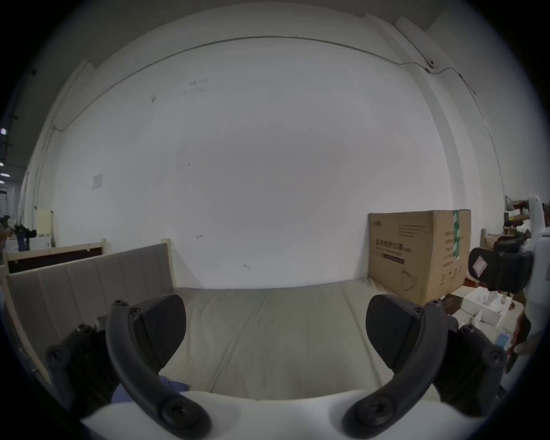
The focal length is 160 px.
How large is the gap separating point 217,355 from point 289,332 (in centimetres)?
30.7

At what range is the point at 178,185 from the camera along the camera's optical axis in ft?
3.503

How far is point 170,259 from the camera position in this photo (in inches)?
40.91

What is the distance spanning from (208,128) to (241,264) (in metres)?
1.071

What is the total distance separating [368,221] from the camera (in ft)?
3.700

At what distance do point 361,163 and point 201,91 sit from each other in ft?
5.005

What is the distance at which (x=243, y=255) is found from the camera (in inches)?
42.91

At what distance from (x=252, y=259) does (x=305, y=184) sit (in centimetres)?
64.0

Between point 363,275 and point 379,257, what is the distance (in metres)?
0.231

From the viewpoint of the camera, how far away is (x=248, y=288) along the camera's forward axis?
1.088m

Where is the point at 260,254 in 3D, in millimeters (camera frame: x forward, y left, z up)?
(1094, 98, -232)

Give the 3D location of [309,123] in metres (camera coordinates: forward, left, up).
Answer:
(1.098, -0.262, 0.751)

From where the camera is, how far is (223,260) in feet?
3.559

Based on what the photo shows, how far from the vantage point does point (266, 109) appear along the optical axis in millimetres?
1090

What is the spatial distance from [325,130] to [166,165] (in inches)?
50.31

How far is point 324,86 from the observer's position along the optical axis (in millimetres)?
1090

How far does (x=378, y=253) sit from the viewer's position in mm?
1001

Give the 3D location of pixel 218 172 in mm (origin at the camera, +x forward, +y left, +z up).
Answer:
(1082, 403, 341)
